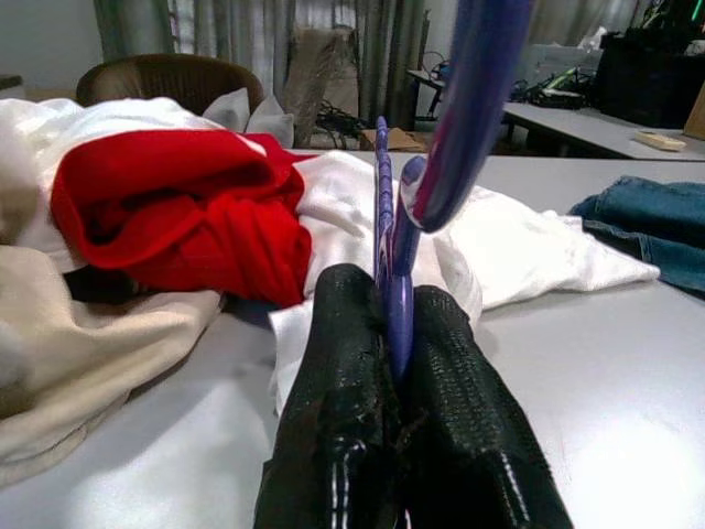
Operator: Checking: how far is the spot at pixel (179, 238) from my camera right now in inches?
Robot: 10.4 inches
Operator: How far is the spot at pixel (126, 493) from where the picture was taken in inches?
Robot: 8.0 inches
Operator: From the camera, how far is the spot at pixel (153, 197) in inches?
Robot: 10.7 inches
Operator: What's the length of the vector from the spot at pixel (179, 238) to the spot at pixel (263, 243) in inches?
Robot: 1.9 inches
